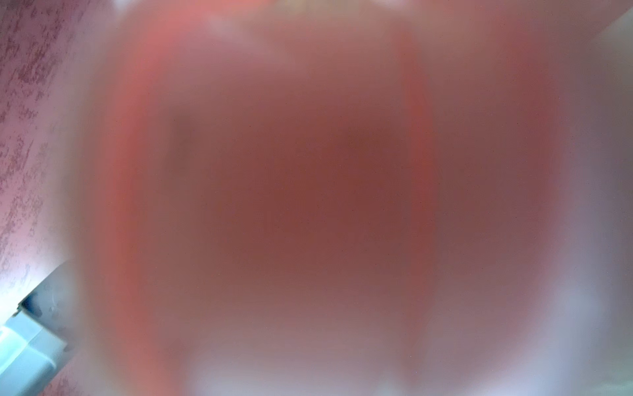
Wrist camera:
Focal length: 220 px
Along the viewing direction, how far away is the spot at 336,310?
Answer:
Looks like 0.060 m.
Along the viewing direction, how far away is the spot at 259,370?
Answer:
Looks like 0.058 m.
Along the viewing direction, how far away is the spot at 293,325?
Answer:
Looks like 0.059 m.
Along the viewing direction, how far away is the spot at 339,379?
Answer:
Looks like 0.058 m.
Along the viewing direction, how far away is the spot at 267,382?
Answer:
Looks like 0.058 m.
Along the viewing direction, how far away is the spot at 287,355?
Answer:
Looks like 0.058 m.
